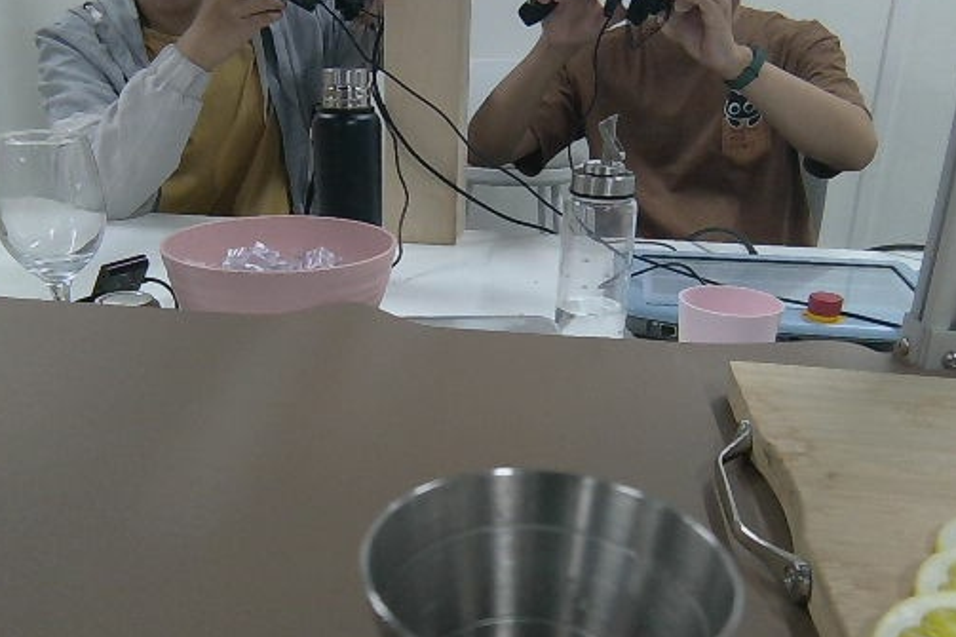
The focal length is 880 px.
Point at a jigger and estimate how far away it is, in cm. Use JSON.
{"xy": [550, 605], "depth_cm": 13.3}
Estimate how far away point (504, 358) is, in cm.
49.0
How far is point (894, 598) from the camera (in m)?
0.266
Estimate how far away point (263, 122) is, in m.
1.485
